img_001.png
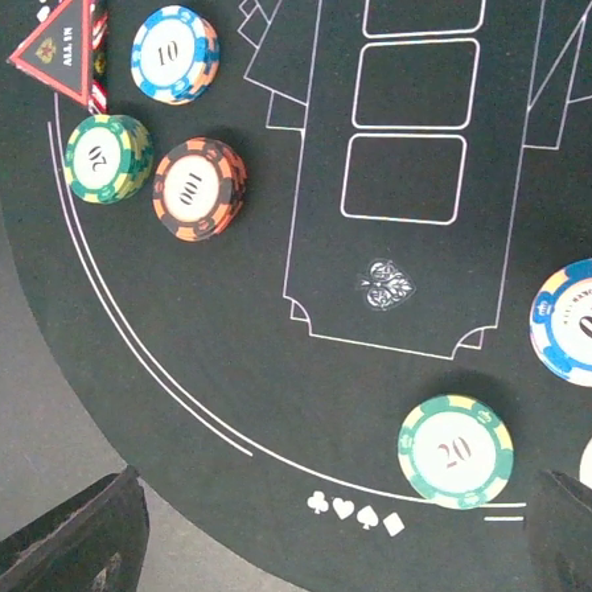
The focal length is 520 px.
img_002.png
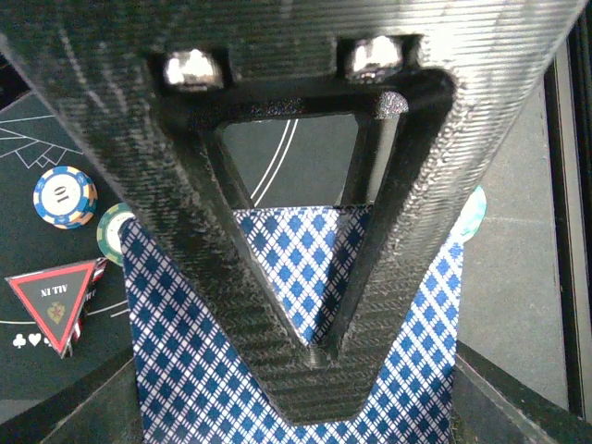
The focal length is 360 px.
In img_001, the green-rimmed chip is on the right.
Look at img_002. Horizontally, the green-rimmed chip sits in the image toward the left.
